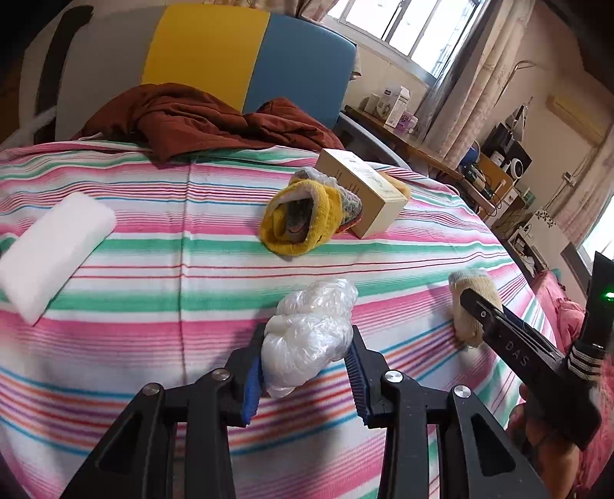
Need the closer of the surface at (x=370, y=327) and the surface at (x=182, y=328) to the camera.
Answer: surface at (x=182, y=328)
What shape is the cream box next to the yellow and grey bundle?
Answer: It is a rectangular block with flat sides.
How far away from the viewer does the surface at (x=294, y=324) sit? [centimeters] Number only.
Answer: 9.6
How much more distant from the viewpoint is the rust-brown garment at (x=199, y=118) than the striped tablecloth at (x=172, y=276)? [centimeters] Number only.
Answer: 8.2
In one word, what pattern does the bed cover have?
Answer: Striped
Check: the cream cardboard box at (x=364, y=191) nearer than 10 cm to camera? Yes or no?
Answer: no
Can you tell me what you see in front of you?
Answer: I see black gripper jaws around a white plastic bundle above a colourful bedspread, with a cream box, a yellow and grey bundle, a white object and a rust-brown cloth lying on it.
